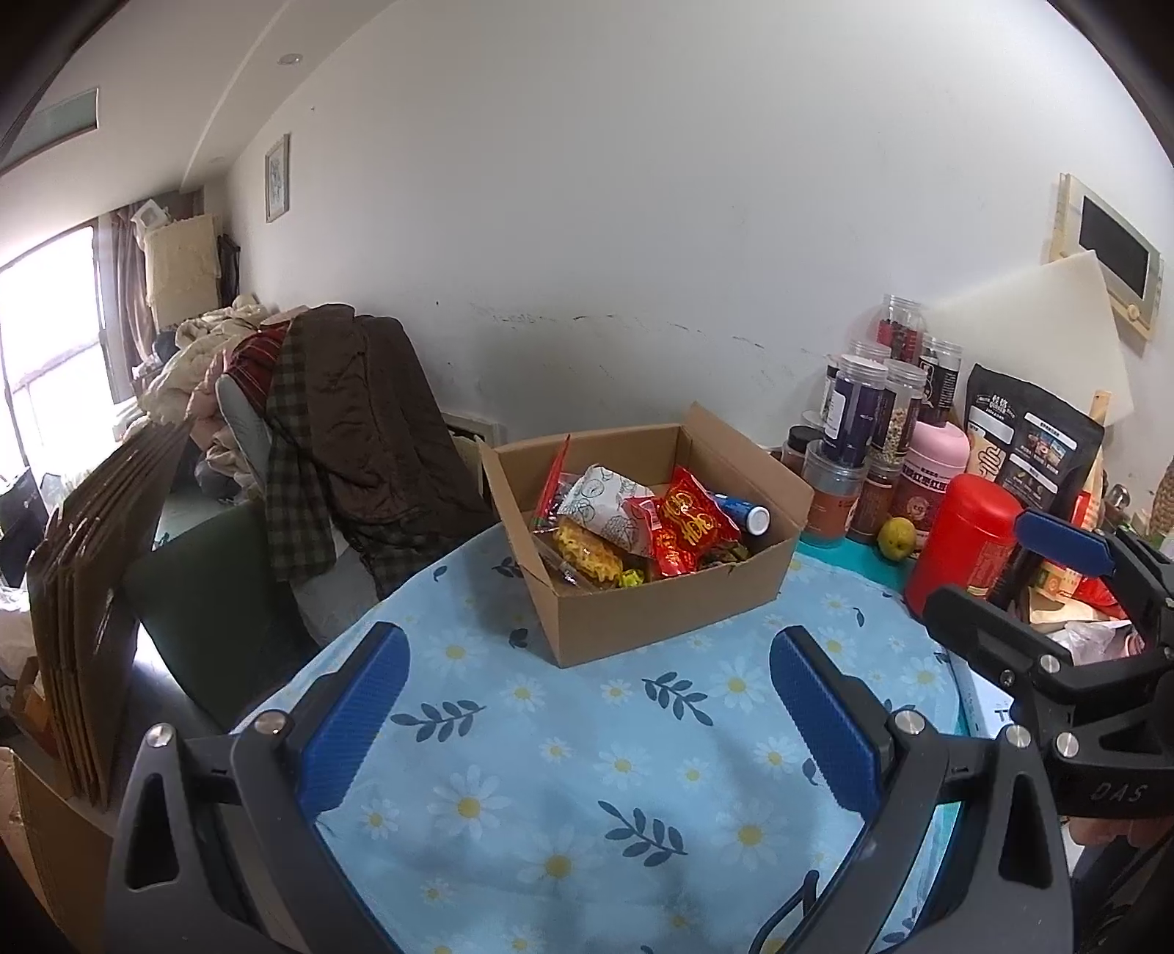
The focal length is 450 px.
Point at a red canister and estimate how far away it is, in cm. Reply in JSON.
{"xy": [972, 538], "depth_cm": 31.2}
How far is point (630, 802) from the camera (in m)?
0.25
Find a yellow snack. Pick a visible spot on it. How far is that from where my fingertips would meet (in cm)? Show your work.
Where the fingertips would meet: at (584, 614), depth ≈ 13.1 cm
Yellow snack: at (580, 548), depth ≈ 41.1 cm
Forward = object depth - fingertip depth = 41.1 - 13.1 = 28.0 cm
Right of the fingertips ≈ -0.4 cm
Down from the fingertips ≈ 1.3 cm
Distance = √(forward² + right² + down²) = √(28.0² + (-0.4)² + 1.3²) = 28.0 cm
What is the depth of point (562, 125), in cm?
62.8
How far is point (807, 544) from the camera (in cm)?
50.5
